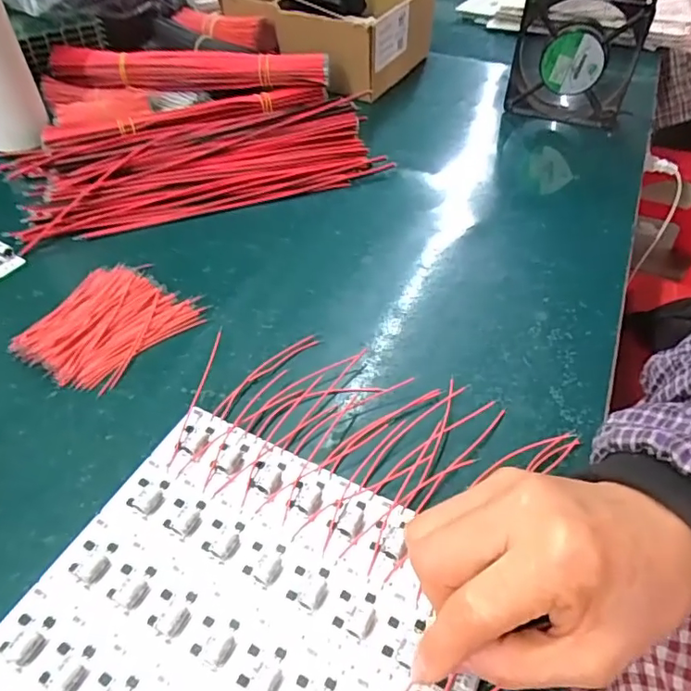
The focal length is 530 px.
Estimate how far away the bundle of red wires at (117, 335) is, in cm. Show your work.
Endpoints: (9, 350), (205, 309)
True size ≈ 14.4 cm
Size in pixels = √((205 − 9)² + (350 − 309)²) = 200 px
Depth = focal length × true size / size in pixels = 530 × 14.4 / 200 = 38.2 cm
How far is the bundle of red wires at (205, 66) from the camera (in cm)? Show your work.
Endpoints: (50, 64), (328, 75)
True size ≈ 30.0 cm
Size in pixels = √((328 − 50)² + (75 − 64)²) = 278 px
Depth = focal length × true size / size in pixels = 530 × 30.0 / 278 = 57.2 cm
